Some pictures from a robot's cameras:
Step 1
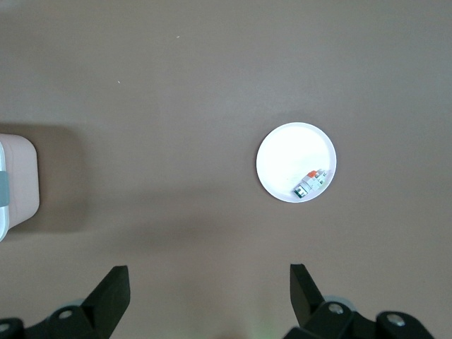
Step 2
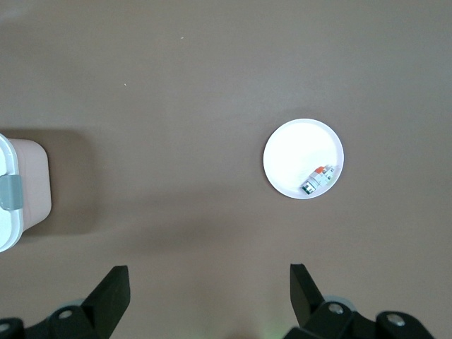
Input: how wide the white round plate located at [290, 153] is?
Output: 18.6 centimeters
